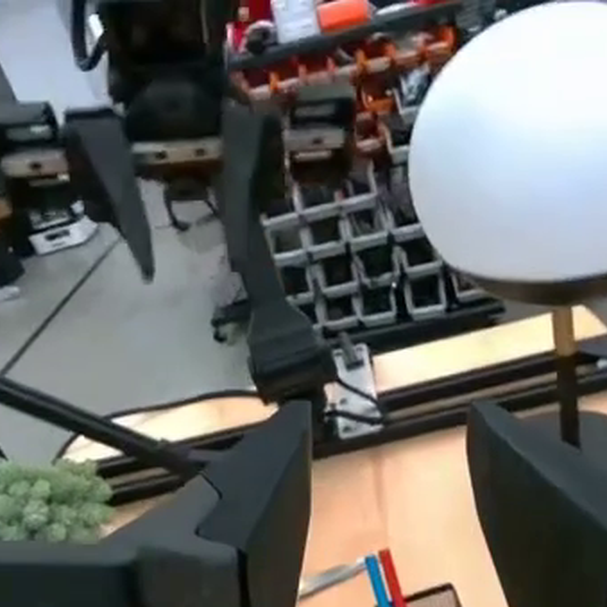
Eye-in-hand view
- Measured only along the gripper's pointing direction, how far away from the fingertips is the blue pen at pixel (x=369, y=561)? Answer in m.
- The blue pen at pixel (x=369, y=561): 0.196 m.
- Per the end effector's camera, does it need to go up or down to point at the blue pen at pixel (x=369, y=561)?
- That's a move down.
